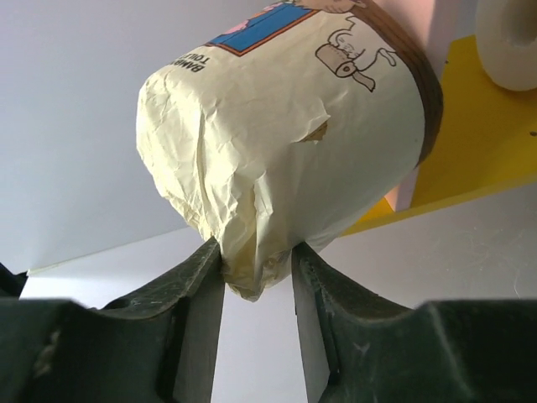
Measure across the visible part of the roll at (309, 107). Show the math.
Physical size: about 12.6 cm
Opposite edges: (175, 208), (407, 34)
Apparent size = sqrt((407 - 175)^2 + (208 - 34)^2) = 290 px
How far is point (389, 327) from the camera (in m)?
0.042
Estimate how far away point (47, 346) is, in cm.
3.2
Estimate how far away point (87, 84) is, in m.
0.414
